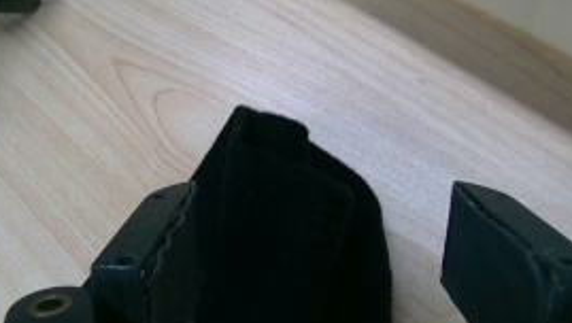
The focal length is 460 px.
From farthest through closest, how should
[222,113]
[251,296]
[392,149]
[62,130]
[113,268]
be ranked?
1. [62,130]
2. [222,113]
3. [392,149]
4. [251,296]
5. [113,268]

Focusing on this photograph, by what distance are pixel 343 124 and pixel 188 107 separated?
66 millimetres

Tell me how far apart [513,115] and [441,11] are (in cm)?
4.8

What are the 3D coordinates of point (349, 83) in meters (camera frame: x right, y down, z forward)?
(0.024, -0.029, 0.176)

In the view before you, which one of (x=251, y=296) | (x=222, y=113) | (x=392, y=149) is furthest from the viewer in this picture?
(x=222, y=113)

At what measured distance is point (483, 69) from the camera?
16.4 centimetres

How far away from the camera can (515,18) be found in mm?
155

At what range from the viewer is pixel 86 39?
0.726ft

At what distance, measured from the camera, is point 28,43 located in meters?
0.232

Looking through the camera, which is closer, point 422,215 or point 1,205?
point 422,215

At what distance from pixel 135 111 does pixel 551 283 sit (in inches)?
6.87

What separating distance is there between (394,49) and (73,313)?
14.6 centimetres

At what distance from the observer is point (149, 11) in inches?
8.47

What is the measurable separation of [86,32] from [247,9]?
0.082m

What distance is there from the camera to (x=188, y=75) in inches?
7.81

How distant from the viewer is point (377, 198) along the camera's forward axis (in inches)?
6.33

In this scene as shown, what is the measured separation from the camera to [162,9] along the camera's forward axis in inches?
8.39

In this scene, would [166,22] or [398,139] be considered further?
[166,22]

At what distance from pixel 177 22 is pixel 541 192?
160 mm

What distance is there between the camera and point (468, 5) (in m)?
0.168

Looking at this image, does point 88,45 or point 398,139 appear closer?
point 398,139

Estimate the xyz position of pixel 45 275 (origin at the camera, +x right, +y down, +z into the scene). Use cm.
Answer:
(-10.0, 4.8, 18.9)

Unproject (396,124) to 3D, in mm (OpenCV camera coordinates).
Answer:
(40, -13, 167)
